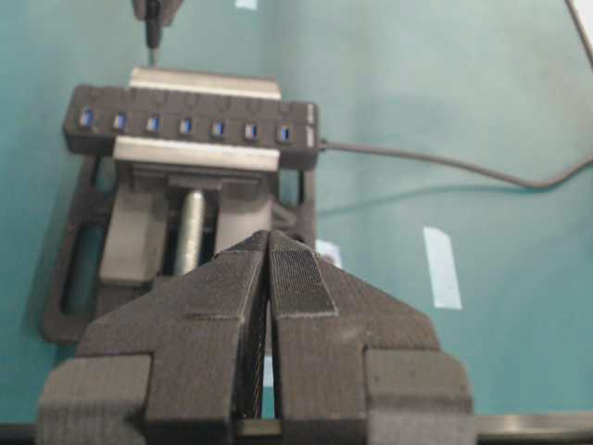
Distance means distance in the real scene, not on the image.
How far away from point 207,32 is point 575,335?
0.359 meters

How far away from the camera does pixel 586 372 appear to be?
358mm

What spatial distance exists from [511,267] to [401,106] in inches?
6.11

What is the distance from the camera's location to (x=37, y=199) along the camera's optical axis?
1.252ft

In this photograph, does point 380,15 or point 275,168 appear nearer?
point 275,168

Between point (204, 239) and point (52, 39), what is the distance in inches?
9.12

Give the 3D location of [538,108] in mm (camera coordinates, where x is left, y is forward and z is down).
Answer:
(-210, 487, -91)

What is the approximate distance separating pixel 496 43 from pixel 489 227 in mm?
208

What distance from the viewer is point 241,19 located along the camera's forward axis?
50.5cm

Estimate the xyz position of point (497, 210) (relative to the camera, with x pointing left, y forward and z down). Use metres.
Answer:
(-0.151, 0.422, -0.006)

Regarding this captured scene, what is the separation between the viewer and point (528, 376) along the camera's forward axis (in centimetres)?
35.3

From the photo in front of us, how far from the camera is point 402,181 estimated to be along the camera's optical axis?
42.7 centimetres

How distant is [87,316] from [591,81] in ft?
1.498

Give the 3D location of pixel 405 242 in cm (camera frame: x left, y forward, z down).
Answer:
(-8.0, 39.7, 1.6)

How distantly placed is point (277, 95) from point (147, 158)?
97 millimetres

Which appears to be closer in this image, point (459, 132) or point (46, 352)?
point (46, 352)

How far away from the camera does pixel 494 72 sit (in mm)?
506

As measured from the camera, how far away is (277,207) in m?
0.382

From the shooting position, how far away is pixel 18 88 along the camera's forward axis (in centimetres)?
43.3

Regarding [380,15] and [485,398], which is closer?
[485,398]

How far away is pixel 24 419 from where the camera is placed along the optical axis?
30.7 cm
